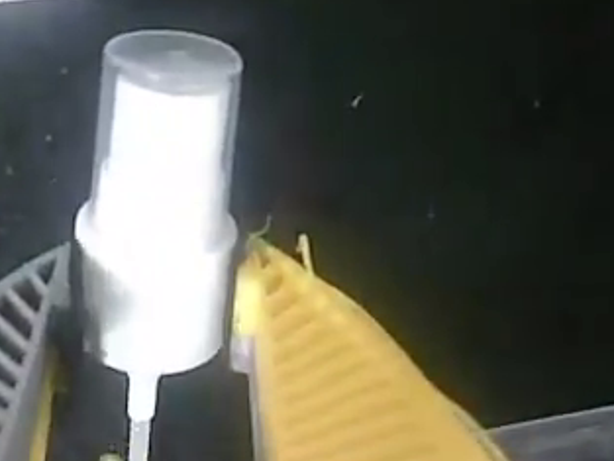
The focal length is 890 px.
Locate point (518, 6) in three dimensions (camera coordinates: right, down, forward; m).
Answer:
(0.028, -0.029, 0.120)

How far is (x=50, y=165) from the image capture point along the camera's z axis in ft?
0.407

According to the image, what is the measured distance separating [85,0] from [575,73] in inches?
2.63

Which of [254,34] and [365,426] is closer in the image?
[365,426]

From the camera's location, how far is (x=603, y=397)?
0.154 metres

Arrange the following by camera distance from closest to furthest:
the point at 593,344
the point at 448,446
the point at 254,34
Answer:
the point at 448,446 → the point at 254,34 → the point at 593,344

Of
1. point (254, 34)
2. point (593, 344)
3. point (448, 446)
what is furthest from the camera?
point (593, 344)

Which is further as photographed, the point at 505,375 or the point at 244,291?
the point at 505,375

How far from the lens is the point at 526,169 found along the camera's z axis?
0.132 m

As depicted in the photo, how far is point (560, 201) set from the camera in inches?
5.32

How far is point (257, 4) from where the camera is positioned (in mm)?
116

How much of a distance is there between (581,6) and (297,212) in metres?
0.047

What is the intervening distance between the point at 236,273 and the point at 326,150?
0.073ft

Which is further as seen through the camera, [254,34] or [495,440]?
[495,440]

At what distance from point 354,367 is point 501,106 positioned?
45 millimetres

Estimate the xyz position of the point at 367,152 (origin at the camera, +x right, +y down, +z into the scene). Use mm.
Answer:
(9, -11, 128)

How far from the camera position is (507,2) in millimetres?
119

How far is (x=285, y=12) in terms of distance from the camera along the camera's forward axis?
11.7 cm

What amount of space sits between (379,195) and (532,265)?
0.026 metres

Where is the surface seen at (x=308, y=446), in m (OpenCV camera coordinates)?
(0.000, 0.022, 0.093)

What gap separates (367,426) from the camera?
0.096m

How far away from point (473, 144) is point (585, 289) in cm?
3.1

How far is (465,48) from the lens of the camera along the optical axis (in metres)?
0.122
